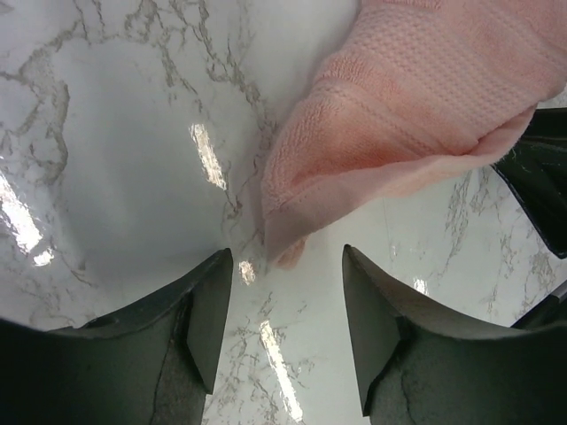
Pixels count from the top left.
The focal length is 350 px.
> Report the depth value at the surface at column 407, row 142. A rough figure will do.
157 mm
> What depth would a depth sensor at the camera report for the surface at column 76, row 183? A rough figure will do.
119 mm
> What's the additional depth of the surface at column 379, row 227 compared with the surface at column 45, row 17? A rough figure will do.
90 mm
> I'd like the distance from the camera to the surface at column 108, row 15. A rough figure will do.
112 mm
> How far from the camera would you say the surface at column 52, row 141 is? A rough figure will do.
112 mm
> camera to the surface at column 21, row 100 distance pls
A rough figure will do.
106 mm
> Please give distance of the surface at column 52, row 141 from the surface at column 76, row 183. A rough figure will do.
15 mm
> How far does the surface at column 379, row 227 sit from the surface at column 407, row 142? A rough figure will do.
56 mm
